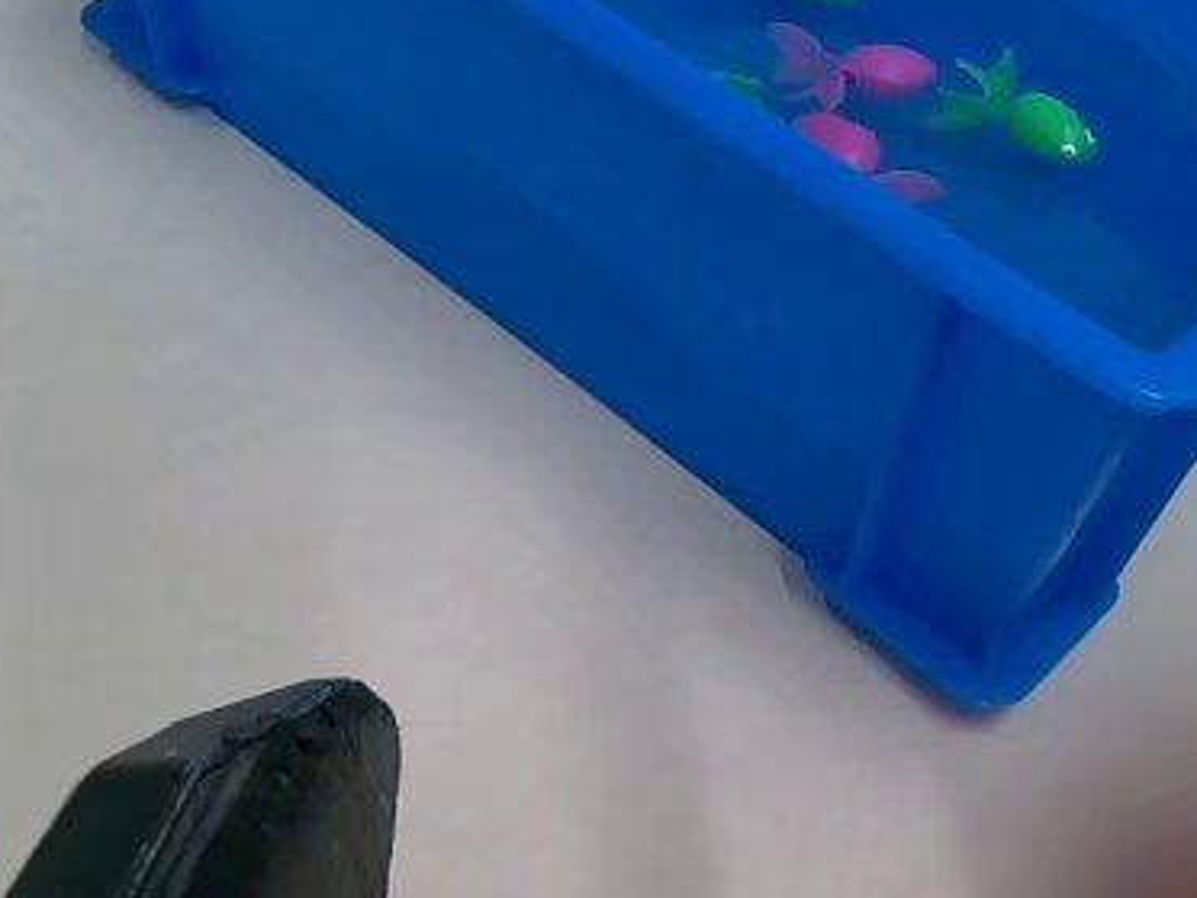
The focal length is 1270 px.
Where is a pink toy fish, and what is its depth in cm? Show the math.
Pixel: (886, 72)
Opposite edges: (780, 60), (925, 89)
Span in the image = sqrt((925 - 780)^2 + (89 - 60)^2) = 148 px
Real span ≈ 3.7 cm
Depth = focal length * real span / span in the image = 1270 * 3.7 / 148 = 31.8 cm
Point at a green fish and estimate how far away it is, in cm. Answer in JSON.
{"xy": [1040, 120], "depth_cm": 30.2}
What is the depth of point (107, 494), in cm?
23.4
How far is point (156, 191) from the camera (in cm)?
28.8
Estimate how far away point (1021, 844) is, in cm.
21.2
